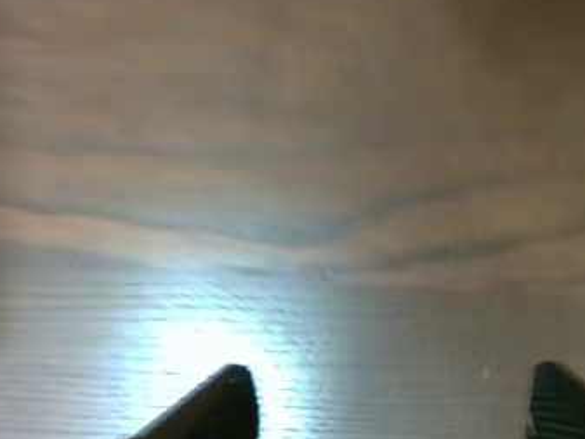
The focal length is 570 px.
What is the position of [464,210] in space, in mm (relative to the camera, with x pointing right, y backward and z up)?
(69, -216, 3)

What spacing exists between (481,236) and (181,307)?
0.417 feet

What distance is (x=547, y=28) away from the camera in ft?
0.647

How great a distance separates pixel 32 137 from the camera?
0.242m

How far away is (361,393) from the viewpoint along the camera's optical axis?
239 mm

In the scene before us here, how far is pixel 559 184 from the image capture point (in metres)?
0.208

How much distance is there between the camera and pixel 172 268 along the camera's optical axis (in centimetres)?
24.2

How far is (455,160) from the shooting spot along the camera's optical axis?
21.3 centimetres

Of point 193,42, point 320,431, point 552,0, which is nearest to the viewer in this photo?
point 552,0

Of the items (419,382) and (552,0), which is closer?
(552,0)

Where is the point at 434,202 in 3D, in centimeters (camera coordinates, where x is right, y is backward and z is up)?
(5.7, -21.8, 0.7)

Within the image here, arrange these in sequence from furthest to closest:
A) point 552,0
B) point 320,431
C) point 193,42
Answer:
point 320,431 → point 193,42 → point 552,0

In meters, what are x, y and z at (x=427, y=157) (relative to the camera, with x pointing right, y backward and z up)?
(0.054, -0.215, 0.024)

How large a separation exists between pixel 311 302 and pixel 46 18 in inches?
5.96

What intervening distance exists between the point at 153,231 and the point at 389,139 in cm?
10.3

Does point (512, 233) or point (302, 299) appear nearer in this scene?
point (512, 233)

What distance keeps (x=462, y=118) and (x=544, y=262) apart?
0.067m

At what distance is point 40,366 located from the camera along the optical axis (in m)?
0.262

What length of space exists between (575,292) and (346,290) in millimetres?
93

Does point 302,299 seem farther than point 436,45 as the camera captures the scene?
Yes

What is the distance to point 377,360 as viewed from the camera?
0.770 ft

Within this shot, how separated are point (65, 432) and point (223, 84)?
167mm

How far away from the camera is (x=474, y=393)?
0.230 metres
